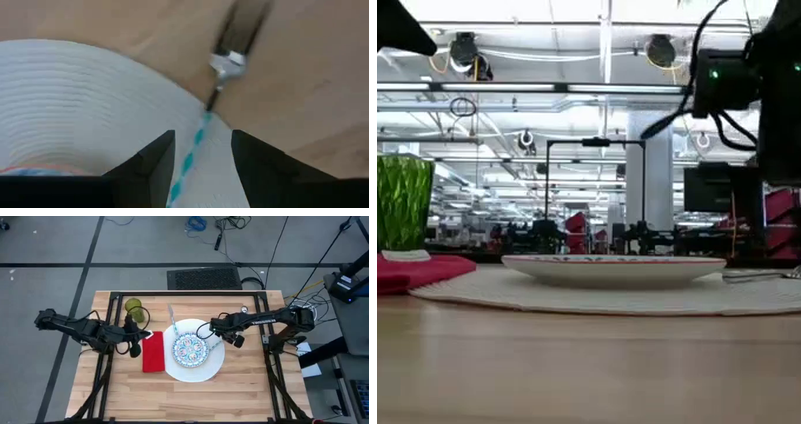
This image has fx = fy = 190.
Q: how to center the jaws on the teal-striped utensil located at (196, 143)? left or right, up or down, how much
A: 2 mm left, 24 mm down
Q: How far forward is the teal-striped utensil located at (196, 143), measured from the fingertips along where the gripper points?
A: 30 mm
